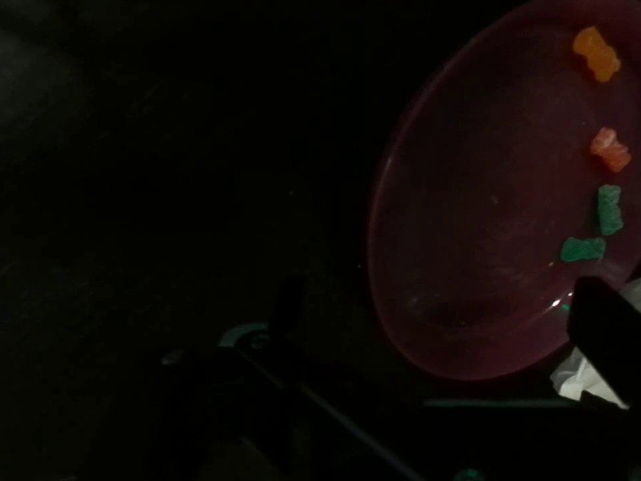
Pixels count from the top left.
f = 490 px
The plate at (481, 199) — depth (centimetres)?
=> 22.6 cm
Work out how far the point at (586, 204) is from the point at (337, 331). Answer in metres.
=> 0.152 m
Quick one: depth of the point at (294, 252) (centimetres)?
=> 19.9 cm
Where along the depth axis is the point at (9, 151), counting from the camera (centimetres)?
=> 14.7 cm
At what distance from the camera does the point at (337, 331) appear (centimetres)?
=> 22.4 cm
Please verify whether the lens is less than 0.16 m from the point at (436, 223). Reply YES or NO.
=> NO
